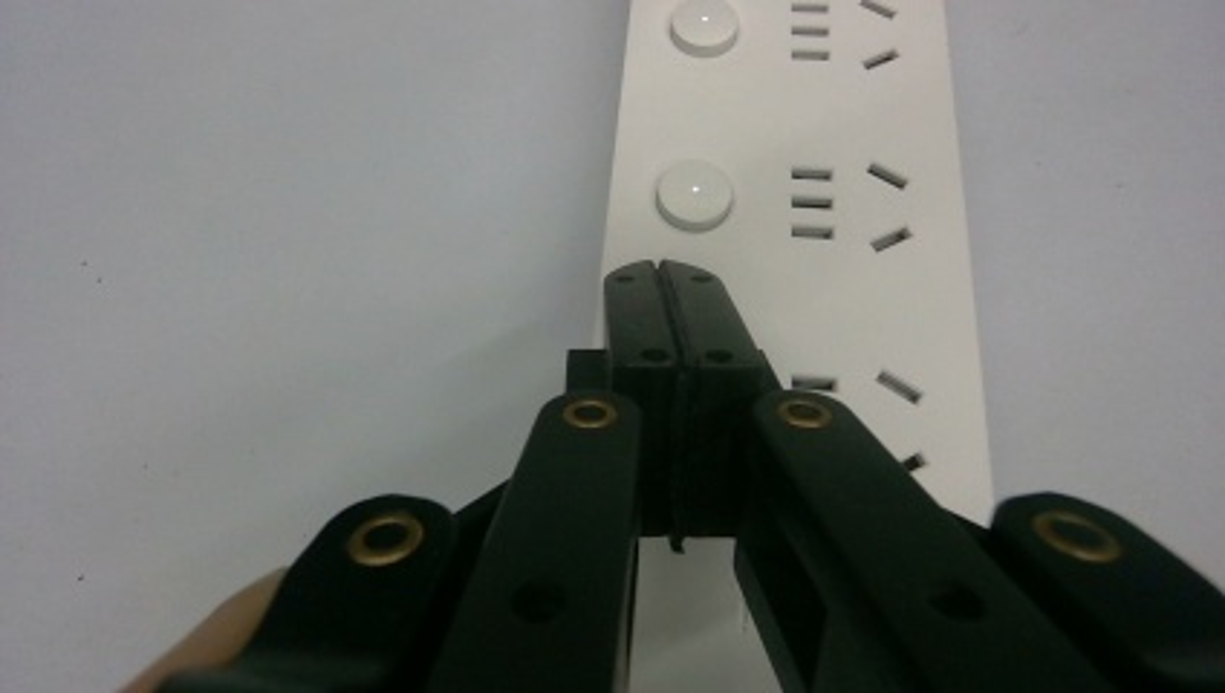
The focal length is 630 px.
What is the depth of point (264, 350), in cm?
15.3
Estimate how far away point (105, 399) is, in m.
0.151
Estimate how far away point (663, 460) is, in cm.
8.3
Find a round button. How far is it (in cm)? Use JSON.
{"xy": [694, 186], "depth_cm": 12.4}
